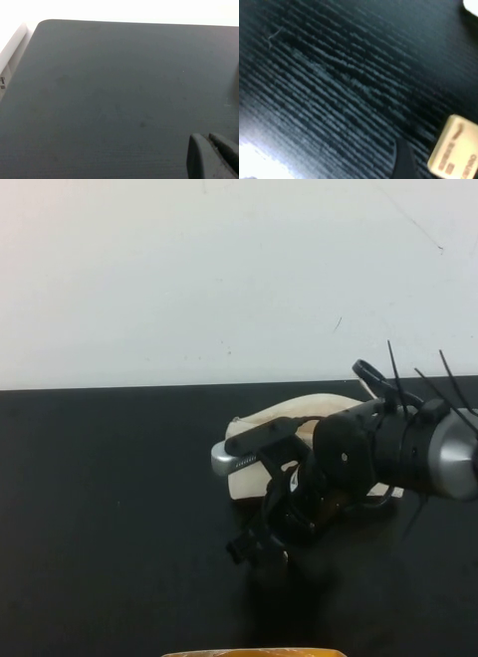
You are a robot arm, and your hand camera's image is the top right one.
1. What is the distance between the camera and point <248, 52>? Round it.
15 centimetres
2. Tell me the distance from the viewpoint to point <405, 13>. Round it.
14 centimetres
3. Based on this photo, what's the distance between point <246, 6> and point <329, 157>? Round it.
11 centimetres
4. What depth would a depth sensor at the camera report for point <329, 157>? Round it.
14 centimetres
5. What's the distance to point <246, 6> from the camera position? Round it.
15 centimetres
6. What is the depth value of point <248, 132>? Round it.
15 centimetres
7. How far back from the lens is point <245, 29>? Round it.
15 centimetres
8. What's the camera depth reading for point <418, 10>? Round it.
14 centimetres
